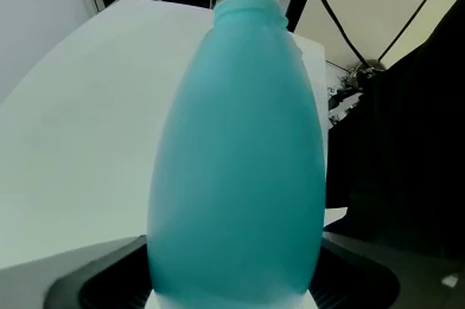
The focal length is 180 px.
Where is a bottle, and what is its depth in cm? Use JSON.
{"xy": [236, 205], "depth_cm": 6.5}
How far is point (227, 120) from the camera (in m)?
0.068
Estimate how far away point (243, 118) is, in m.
0.068
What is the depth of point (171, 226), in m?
0.068
